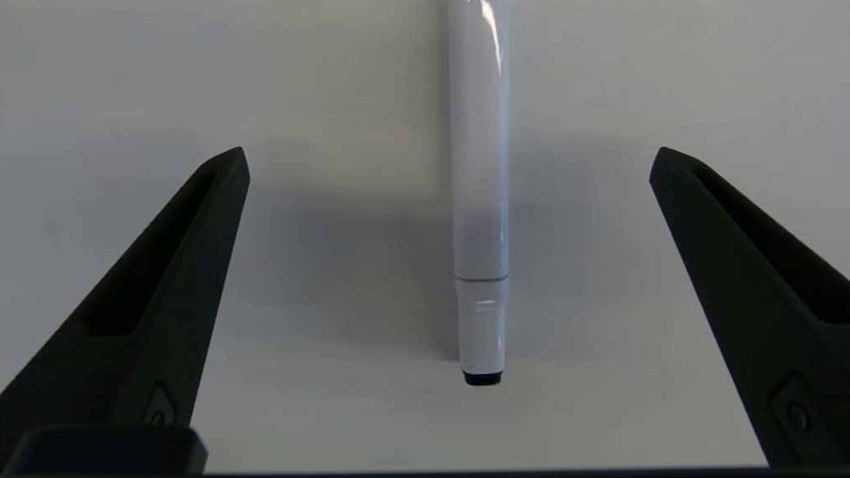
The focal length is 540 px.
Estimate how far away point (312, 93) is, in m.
0.158
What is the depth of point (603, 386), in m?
0.179
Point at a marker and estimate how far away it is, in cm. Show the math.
Pixel: (480, 250)
Opposite edges: (451, 134), (507, 134)
Size in pixels = 507 − 451 = 56 px
True size ≈ 1.6 cm
Distance = focal length × true size / size in pixels = 540 × 1.6 / 56 = 15.4 cm
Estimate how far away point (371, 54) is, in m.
0.154
